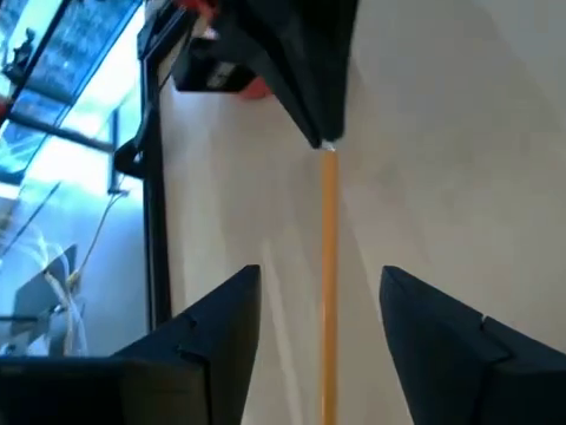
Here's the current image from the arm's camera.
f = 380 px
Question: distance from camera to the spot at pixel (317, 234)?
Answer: Around 12.3 in.

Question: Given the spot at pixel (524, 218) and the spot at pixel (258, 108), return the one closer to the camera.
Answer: The spot at pixel (524, 218).

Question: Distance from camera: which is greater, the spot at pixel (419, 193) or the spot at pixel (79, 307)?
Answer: The spot at pixel (79, 307).

